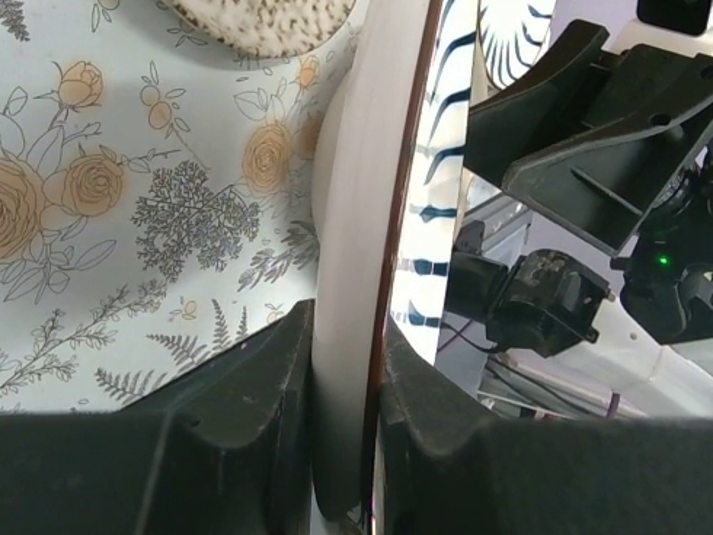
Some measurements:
The camera sees the spot at (363, 169) at a depth of 90 millimetres.
Judging by eye, the spot at (114, 404) is 275 millimetres from the camera.
As for the spot at (576, 394) and the spot at (569, 157), the farther away is the spot at (576, 394).
Of the spot at (333, 140) and the spot at (95, 10), the one with the larger depth is the spot at (333, 140).
The real-world distance between the spot at (333, 140) and the spot at (576, 394) is approximately 640 millimetres.
The spot at (387, 413) appears at a camera distance of 81 millimetres.
Going straight from the spot at (363, 169) to the spot at (95, 10) covers 173 millimetres.
